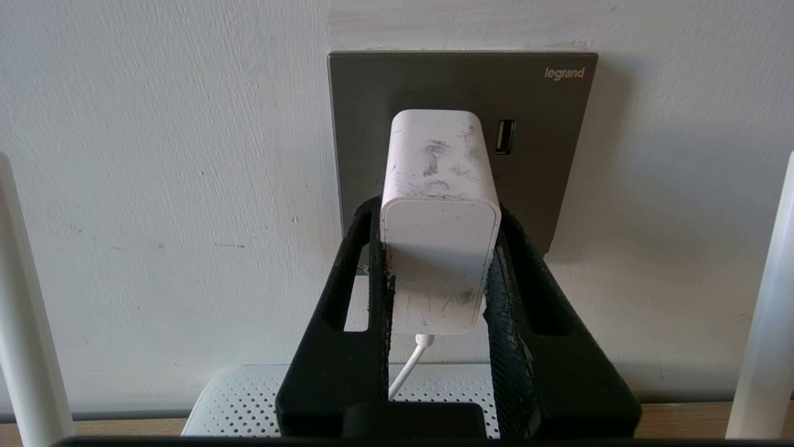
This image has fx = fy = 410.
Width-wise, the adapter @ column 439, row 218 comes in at 30 mm.
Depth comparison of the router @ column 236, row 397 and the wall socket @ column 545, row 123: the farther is the router.
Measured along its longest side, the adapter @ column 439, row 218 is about 71 mm.
